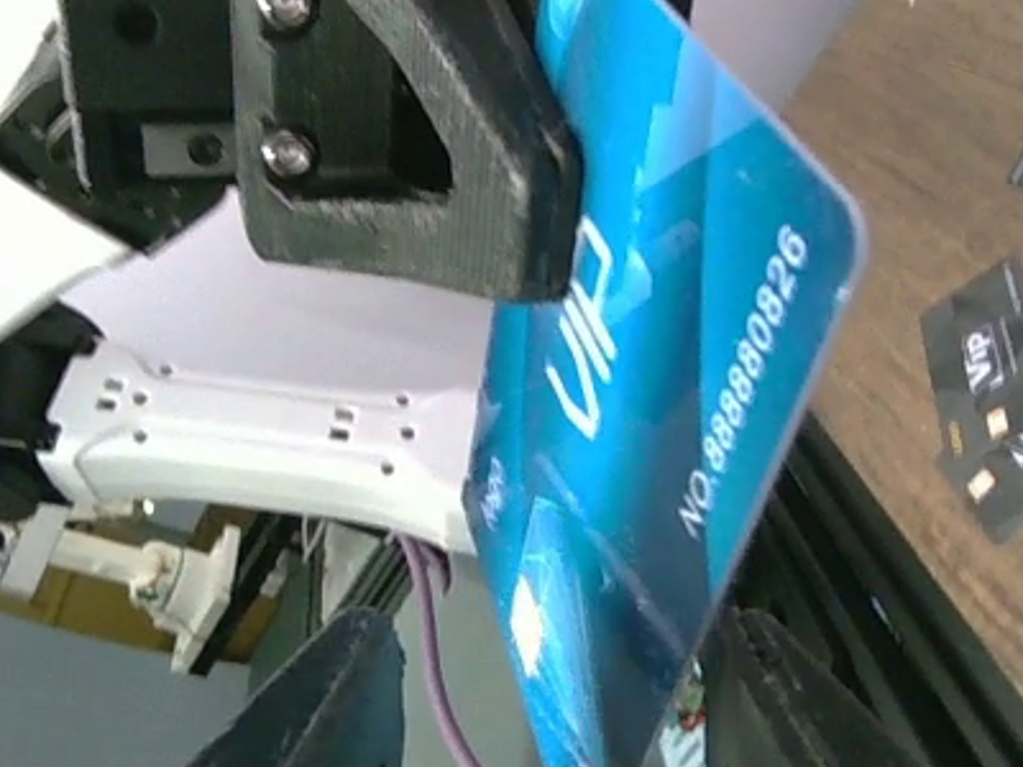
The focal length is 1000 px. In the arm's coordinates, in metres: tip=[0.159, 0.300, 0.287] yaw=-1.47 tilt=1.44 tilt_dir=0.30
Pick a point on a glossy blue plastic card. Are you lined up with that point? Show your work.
Glossy blue plastic card: pixel (658, 435)
Going straight down, the gripper lands at: (620, 692)
Error right in the image: about 0.024 m
Error up in the image: about 0.009 m
Image right, in the arm's axes = (cos(yaw), sin(yaw)) = (cos(-1.47), sin(-1.47)) = (0.101, -0.995)
Image up, in the arm's axes = (-sin(yaw), cos(yaw)) = (0.995, 0.101)
Move = error right * image right + error up * image up = 0.024 * (0.101, -0.995) + 0.009 * (0.995, 0.101) = (0.011, -0.023) m
New position = tip + move = (0.159, 0.300) + (0.011, -0.023) = (0.170, 0.277) m
Length of the move = sqrt(0.011^2 + (-0.023)^2) = 0.025 m
Lined up (within 0.02 m)? 0.025 >= 0.02, so no
